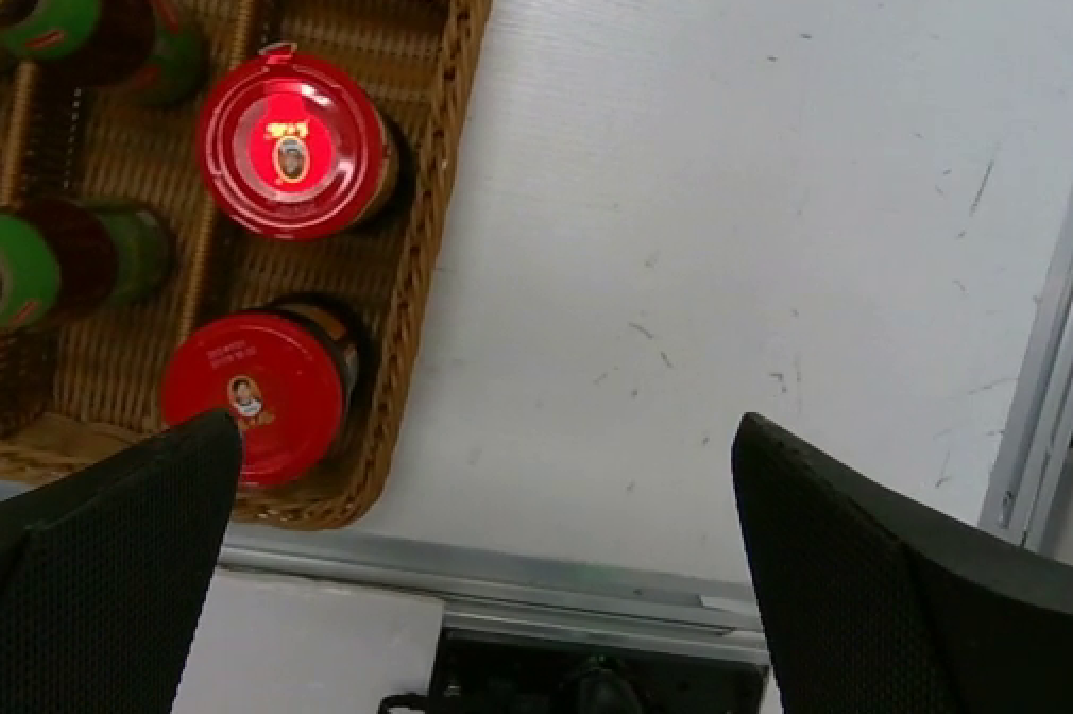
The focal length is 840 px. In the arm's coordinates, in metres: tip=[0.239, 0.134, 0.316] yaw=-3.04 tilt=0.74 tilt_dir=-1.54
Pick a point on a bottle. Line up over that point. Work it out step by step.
Bottle: pixel (62, 7)
Where the gripper would land: (470, 283)
Offset right in the image ≈ -0.136 m
Offset up in the image ≈ 0.104 m
Image right, in the arm's axes = (cos(yaw), sin(yaw)) = (cos(-3.04), sin(-3.04)) = (-0.995, -0.101)
Image up, in the arm's axes = (-sin(yaw), cos(yaw)) = (0.101, -0.995)
Move = offset right · image right + offset up · image up = -0.136 · (-0.995, -0.101) + 0.104 · (0.101, -0.995) = (0.146, -0.090) m
New position = tip + move = (0.239, 0.134) + (0.146, -0.090) = (0.385, 0.044) m
Distance to move = √(0.146² + (-0.090)²) = 0.172 m
Lined up before moving (within 0.02 m)? 0.172 ≥ 0.02, so no
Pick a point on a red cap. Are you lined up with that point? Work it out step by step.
Red cap: pixel (260, 368)
Where the gripper would land: (470, 283)
Offset right in the image ≈ -0.078 m
Offset up in the image ≈ -0.019 m
Image right, in the arm's axes = (cos(yaw), sin(yaw)) = (cos(-3.04), sin(-3.04)) = (-0.995, -0.101)
Image up, in the arm's axes = (-sin(yaw), cos(yaw)) = (0.101, -0.995)
Move = offset right · image right + offset up · image up = -0.078 · (-0.995, -0.101) + (-0.019) · (0.101, -0.995) = (0.076, 0.027) m
New position = tip + move = (0.239, 0.134) + (0.076, 0.027) = (0.315, 0.161) m
Distance to move = √(0.076² + 0.027²) = 0.081 m
Lined up (within 0.02 m)? 0.081 ≥ 0.02, so no
